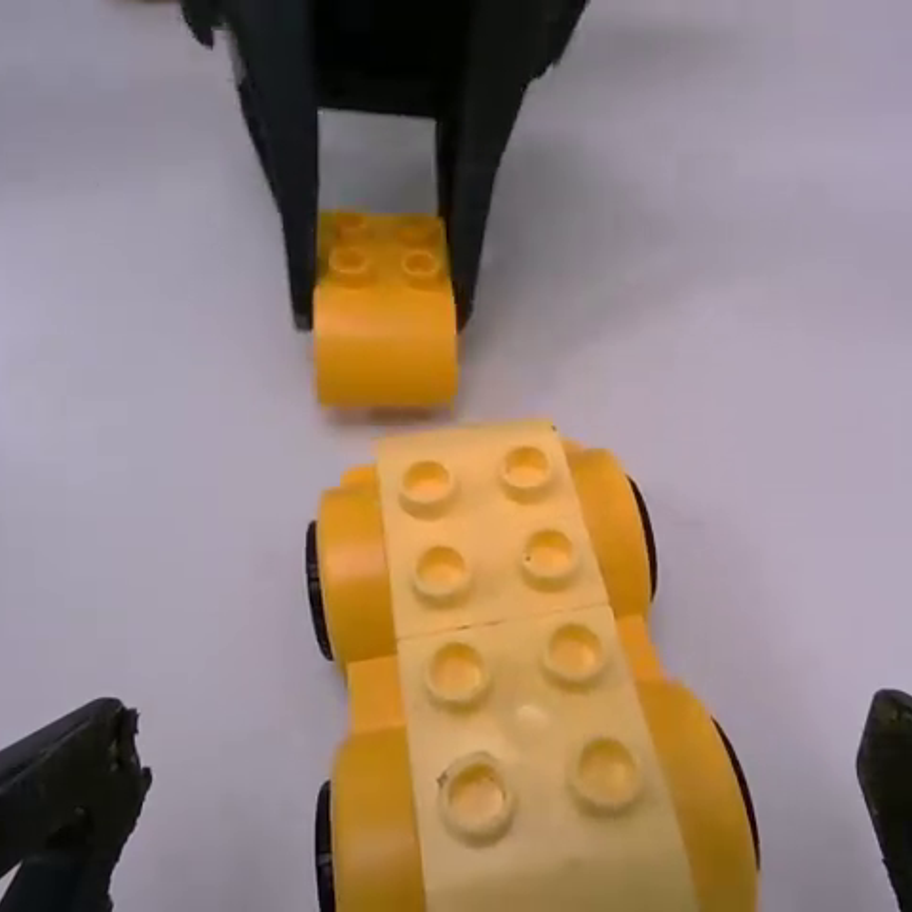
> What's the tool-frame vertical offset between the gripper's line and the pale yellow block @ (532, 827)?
Down 7 millimeters
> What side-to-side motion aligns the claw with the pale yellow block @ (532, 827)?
Right 4 millimeters
